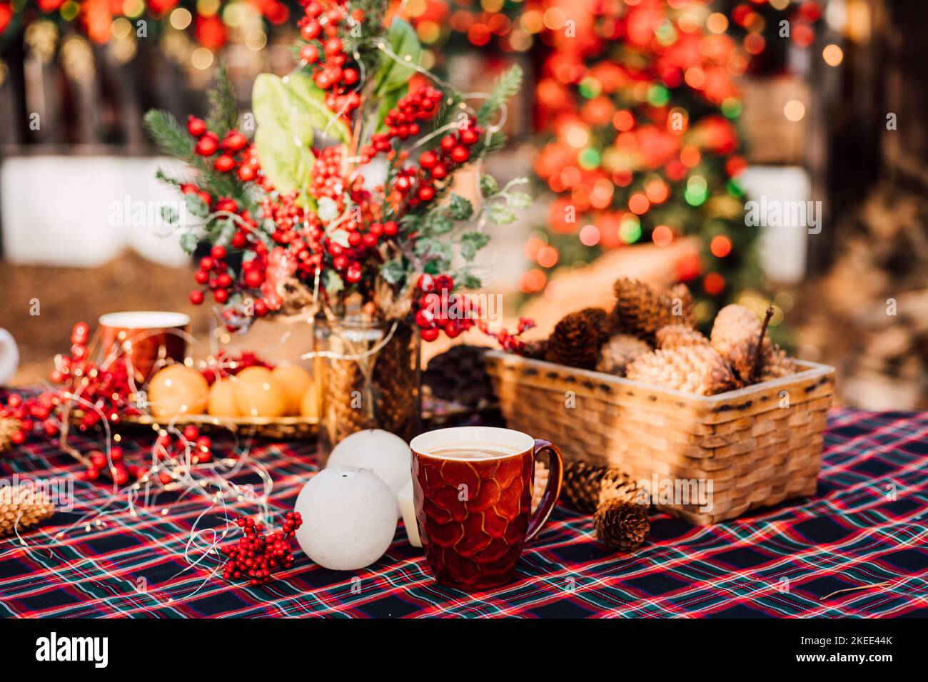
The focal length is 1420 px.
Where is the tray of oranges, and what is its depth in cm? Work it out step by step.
Position in the image: (235, 398)
Endpoints: (145, 394), (318, 401)
Apparent size = √((318 − 145)² + (401 − 394)²) = 173 px
Physical size ≈ 18.1 cm
Depth = focal length × physical size ÷ apparent size = 1420 × 18.1 ÷ 173 = 148.6 cm
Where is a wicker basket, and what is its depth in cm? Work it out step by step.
Position in the image: (678, 431)
Endpoints: (500, 401), (820, 456)
Apparent size = √((820 − 500)² + (456 − 401)²) = 325 px
Physical size ≈ 29.3 cm
Depth = focal length × physical size ÷ apparent size = 1420 × 29.3 ÷ 325 = 128.0 cm
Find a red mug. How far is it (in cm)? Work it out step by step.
Position in the image: (478, 500)
Endpoints: (463, 587), (492, 428)
Apparent size = √((492 − 463)² + (587 − 428)²) = 162 px
Physical size ≈ 12.8 cm
Depth = focal length × physical size ÷ apparent size = 1420 × 12.8 ÷ 162 = 112.2 cm
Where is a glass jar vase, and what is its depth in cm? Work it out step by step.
Position in the image: (367, 379)
Endpoints: (324, 464), (368, 319)
Apparent size = √((368 − 324)² + (464 − 319)²) = 152 px
Physical size ≈ 14.5 cm
Depth = focal length × physical size ÷ apparent size = 1420 × 14.5 ÷ 152 = 135.5 cm
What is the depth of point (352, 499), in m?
1.150
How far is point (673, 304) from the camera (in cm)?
137.3
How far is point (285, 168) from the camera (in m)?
1.322
